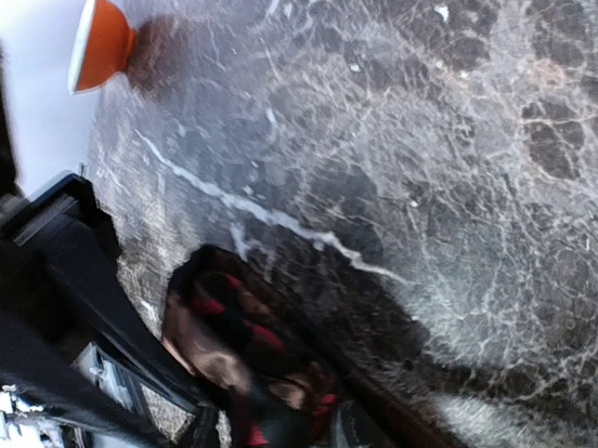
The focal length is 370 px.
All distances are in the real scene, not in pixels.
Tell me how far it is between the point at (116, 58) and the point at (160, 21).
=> Just about 9.1cm.
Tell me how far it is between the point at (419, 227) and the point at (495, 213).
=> Just about 2.2cm.
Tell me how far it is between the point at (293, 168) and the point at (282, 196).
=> Just about 1.2cm.
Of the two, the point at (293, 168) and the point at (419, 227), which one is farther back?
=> The point at (293, 168), by depth.
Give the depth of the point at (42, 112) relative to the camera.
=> I'd say 47.7cm.
